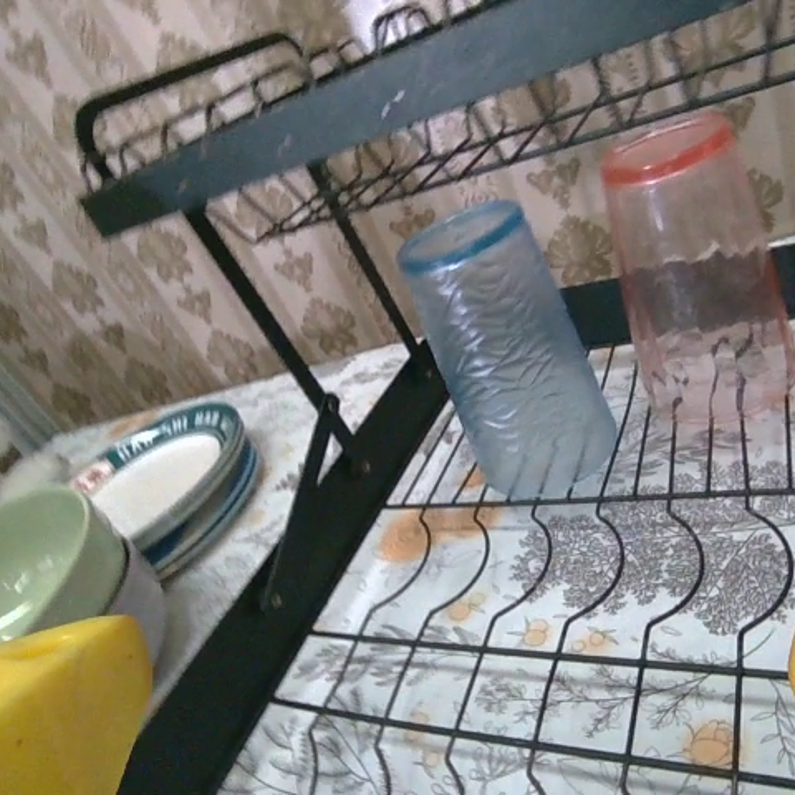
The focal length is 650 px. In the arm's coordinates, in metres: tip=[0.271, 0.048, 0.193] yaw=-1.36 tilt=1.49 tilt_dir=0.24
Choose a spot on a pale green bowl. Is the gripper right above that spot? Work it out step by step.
Pale green bowl: at (32, 563)
Where the gripper would land: below the image
Offset right in the image ≈ -0.340 m
Offset up in the image ≈ 0.242 m
Image right, in the arm's axes = (cos(yaw), sin(yaw)) = (cos(-1.36), sin(-1.36)) = (0.209, -0.978)
Image up, in the arm's axes = (-sin(yaw), cos(yaw)) = (0.978, 0.209)
Move = offset right · image right + offset up · image up = -0.340 · (0.209, -0.978) + 0.242 · (0.978, 0.209) = (0.166, 0.383) m
New position = tip + move = (0.271, 0.048) + (0.166, 0.383) = (0.437, 0.431) m
Length of the move = √(0.166² + 0.383²) = 0.417 m
Lined up (within 0.02 m)? 0.417 ≥ 0.02, so no
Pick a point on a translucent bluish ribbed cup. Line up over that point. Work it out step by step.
Translucent bluish ribbed cup: at (502, 338)
Where the gripper would land: below the image
Offset right in the image ≈ -0.003 m
Offset up in the image ≈ 0.224 m
Image right, in the arm's axes = (cos(yaw), sin(yaw)) = (cos(-1.36), sin(-1.36)) = (0.209, -0.978)
Image up, in the arm's axes = (-sin(yaw), cos(yaw)) = (0.978, 0.209)
Move = offset right · image right + offset up · image up = -0.003 · (0.209, -0.978) + 0.224 · (0.978, 0.209) = (0.218, 0.050) m
New position = tip + move = (0.271, 0.048) + (0.218, 0.050) = (0.489, 0.098) m
Length of the move = √(0.218² + 0.050²) = 0.224 m
Lined up before moving (within 0.02 m)? 0.224 ≥ 0.02, so no
